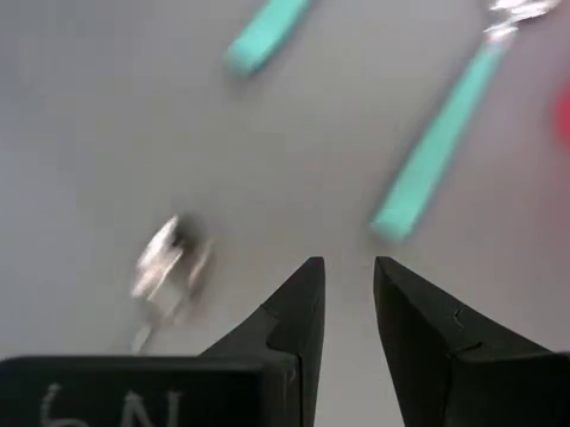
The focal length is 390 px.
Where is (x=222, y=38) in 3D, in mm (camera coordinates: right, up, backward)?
(-35, 101, -225)

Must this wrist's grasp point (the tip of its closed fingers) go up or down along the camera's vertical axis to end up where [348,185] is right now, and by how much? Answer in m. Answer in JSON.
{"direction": "up", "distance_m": 0.033}

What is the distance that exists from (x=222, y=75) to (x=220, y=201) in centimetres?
7.2

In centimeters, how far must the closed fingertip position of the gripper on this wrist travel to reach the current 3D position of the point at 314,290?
3.0

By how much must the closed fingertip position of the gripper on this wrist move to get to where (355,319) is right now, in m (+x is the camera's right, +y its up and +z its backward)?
(0.018, -0.040, -0.099)

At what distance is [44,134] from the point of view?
23.9 cm

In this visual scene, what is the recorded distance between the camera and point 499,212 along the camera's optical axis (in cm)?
19.8

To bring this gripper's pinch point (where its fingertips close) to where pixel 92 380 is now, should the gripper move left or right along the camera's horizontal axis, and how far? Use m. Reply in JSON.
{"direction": "left", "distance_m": 0.038}

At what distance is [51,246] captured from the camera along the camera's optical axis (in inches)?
9.24

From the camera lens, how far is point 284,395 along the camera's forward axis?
39 mm

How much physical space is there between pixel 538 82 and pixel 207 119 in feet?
0.610

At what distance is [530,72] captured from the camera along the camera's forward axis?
0.651 feet

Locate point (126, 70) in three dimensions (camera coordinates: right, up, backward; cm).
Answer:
(-9.2, 8.4, -23.3)

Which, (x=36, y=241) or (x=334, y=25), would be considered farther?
(x=36, y=241)

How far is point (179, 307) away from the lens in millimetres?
212

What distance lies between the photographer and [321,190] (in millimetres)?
213

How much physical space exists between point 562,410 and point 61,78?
0.277 m

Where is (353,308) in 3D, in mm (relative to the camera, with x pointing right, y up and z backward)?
(37, -52, -207)

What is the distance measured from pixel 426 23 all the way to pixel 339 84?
61 millimetres

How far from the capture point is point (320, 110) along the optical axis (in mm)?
215

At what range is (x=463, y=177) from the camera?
0.661ft

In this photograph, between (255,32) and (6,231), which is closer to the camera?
(255,32)

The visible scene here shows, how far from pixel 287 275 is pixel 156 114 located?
12.0 cm

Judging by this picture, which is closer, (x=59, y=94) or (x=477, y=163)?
(x=477, y=163)

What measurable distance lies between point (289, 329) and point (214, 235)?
160 millimetres
